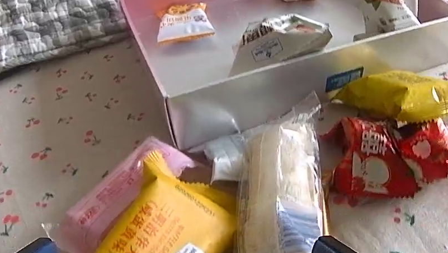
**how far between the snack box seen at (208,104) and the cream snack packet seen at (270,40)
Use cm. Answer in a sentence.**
The segment joining the snack box seen at (208,104) and the cream snack packet seen at (270,40) has a length of 6.0 centimetres.

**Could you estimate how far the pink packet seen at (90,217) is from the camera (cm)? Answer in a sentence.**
From the lens, the pink packet seen at (90,217) is about 22.6 centimetres away.

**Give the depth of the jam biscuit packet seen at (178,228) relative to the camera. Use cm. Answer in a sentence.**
The distance from the camera to the jam biscuit packet seen at (178,228) is 19.2 centimetres.

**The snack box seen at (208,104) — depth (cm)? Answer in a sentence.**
The depth of the snack box seen at (208,104) is 25.8 centimetres.

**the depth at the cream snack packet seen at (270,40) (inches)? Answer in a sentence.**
In camera coordinates, the cream snack packet seen at (270,40) has a depth of 10.4 inches.

